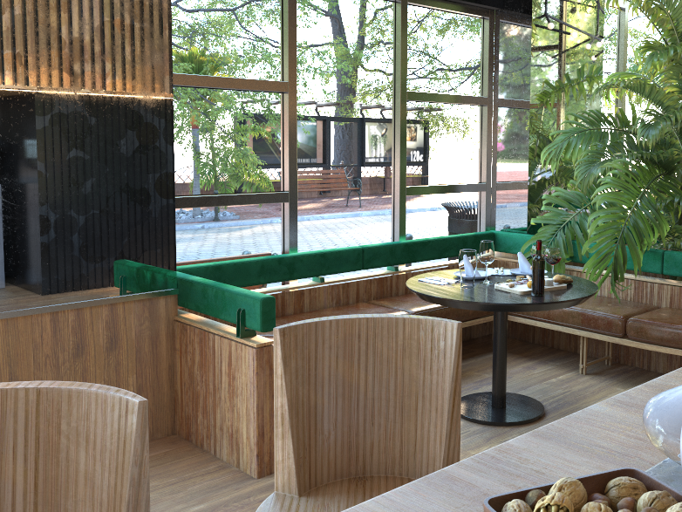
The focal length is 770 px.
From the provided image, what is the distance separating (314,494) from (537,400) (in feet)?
9.67

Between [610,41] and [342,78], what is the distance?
340 centimetres

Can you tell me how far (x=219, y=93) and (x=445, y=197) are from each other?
2.09 m

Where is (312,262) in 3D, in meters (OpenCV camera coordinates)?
(-0.18, 0.04, 5.04)

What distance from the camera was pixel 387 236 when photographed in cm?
570

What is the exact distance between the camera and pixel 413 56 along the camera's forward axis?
18.6 feet

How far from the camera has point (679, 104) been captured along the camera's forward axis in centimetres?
537

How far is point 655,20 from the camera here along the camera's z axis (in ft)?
18.2

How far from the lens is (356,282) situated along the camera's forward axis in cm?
530

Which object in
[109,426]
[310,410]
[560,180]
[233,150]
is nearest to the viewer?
[109,426]

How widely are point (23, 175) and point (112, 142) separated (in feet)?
1.42

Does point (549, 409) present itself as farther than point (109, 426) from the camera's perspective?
Yes

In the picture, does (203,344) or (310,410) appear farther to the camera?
(203,344)

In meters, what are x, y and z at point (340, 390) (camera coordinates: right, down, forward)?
(0.00, 0.33, 1.97)

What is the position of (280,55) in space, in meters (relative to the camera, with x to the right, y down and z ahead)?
(-0.38, -1.27, 4.95)

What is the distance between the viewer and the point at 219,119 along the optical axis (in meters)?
4.74

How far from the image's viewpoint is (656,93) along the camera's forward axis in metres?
5.44

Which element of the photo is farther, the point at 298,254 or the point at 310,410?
the point at 298,254

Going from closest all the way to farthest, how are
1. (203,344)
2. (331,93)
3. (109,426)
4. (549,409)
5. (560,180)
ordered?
(109,426) < (203,344) < (549,409) < (331,93) < (560,180)

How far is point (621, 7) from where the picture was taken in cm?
722

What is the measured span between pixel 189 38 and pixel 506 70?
264cm

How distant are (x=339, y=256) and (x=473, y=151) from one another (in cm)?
169

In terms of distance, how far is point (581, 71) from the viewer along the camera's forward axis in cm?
627
